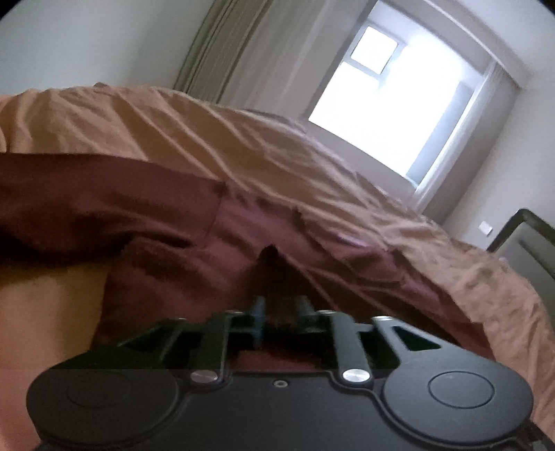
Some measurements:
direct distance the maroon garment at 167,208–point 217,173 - 0.14 meters
